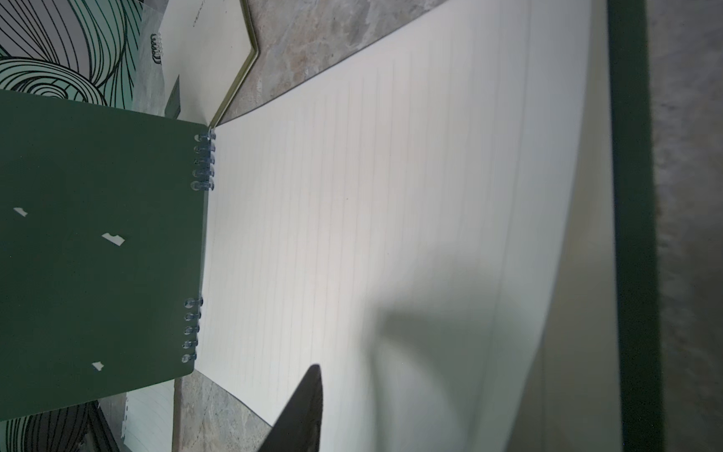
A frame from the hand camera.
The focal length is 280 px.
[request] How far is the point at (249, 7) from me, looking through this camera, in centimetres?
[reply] About 22.8 cm
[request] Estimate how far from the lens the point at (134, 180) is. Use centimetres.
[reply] About 21.0 cm
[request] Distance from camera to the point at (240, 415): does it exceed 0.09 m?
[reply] Yes
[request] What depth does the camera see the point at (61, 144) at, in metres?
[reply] About 0.185 m
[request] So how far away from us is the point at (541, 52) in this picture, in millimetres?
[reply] About 80 mm
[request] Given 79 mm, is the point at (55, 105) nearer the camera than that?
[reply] No
